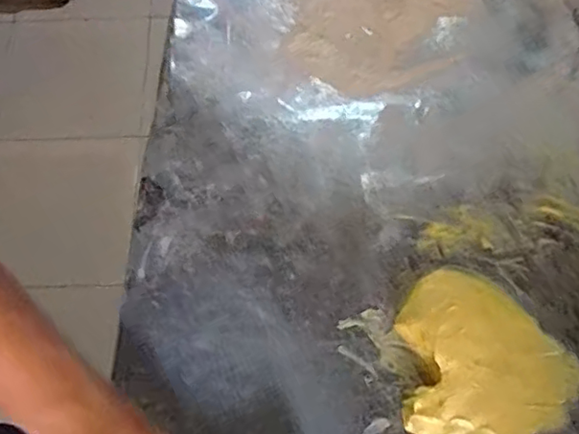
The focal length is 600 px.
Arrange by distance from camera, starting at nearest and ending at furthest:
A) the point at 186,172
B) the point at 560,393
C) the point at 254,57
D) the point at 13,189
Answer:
1. the point at 560,393
2. the point at 186,172
3. the point at 254,57
4. the point at 13,189

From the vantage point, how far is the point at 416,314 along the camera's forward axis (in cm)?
42.8

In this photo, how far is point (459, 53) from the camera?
53.8 centimetres

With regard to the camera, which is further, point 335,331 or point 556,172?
point 556,172

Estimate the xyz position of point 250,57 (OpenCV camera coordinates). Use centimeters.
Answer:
(-3.5, -14.5, 53.2)

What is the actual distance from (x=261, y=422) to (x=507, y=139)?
0.974 ft

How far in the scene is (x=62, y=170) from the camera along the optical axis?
163.7 centimetres

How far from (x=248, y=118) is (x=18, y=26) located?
1570 mm

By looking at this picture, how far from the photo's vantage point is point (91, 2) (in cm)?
182.4

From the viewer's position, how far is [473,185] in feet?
1.57

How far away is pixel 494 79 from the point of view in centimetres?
52.9

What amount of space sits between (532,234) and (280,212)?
7.56 inches

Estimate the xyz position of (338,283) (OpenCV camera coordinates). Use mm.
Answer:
(36, 48, 445)

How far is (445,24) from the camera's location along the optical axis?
0.55m

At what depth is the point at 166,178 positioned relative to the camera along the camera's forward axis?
47.9 cm

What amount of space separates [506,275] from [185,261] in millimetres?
239

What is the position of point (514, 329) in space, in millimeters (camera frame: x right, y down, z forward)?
(157, 78, 431)

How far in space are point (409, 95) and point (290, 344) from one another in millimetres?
237

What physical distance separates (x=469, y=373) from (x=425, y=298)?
0.06 meters

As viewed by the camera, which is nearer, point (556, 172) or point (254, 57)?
point (556, 172)

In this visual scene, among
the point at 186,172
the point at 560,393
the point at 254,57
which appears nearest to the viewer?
the point at 560,393

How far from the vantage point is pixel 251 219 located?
0.46 meters

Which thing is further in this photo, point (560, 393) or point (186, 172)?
point (186, 172)
